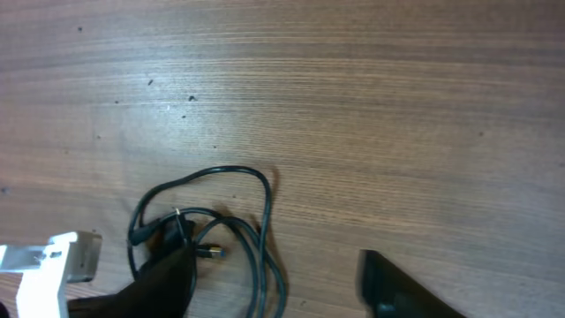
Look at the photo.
Give the range difference of the point at [219, 151] relative to the point at [387, 46]. Report lengths in mm. Digits only.
=> 43
Give the range difference of the point at [23, 214] relative to the point at [403, 215]. Report lengths in mm. Digits only.
=> 99
Give the range difference of the point at [239, 140] relative to the point at [419, 53]. Report lengths in mm. Digits only.
=> 43
does the point at [28, 300] sit further than 400 mm away from the lens
=> no
Between the point at [28, 300] and the point at [23, 214], what's the distance, in mm? Digits only.
=> 187
Judging from the image, how far is the point at [403, 215] from the point at [219, 151], in mm? Digits only.
=> 185
